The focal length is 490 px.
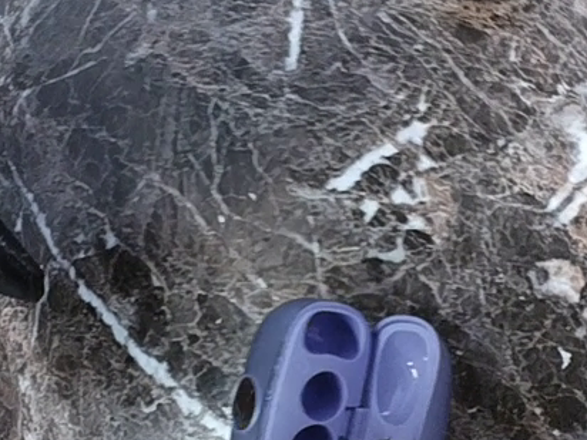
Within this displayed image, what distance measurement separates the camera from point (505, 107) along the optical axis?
14.7 cm

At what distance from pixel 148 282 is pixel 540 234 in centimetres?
13.9

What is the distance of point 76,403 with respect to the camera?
0.178m

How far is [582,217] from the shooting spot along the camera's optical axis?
128 millimetres

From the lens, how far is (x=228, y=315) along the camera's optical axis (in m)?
0.163

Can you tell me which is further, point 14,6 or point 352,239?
point 14,6

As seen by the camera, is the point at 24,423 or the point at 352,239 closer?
the point at 352,239

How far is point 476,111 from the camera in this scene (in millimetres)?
150

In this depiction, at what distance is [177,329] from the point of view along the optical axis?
170 millimetres

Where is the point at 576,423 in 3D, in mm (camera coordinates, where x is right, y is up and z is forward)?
(78, -56, 112)

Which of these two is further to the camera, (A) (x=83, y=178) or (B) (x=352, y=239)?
(A) (x=83, y=178)

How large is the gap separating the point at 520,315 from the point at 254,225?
0.304ft

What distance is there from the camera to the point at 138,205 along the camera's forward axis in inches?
7.64

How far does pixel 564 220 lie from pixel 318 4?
0.129 meters

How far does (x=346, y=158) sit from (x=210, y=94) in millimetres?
70

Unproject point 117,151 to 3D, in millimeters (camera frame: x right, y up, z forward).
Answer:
(-79, 31, 209)

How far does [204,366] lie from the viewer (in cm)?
16.1

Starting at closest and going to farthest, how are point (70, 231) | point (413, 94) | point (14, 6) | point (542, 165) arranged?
1. point (542, 165)
2. point (413, 94)
3. point (70, 231)
4. point (14, 6)

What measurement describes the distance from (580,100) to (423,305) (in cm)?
8.5

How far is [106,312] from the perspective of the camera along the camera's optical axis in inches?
7.27

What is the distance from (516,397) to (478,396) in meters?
0.011

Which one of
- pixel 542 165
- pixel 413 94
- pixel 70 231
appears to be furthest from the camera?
pixel 70 231

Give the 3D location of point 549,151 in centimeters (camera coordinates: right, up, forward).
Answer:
(8.0, 2.1, 13.7)
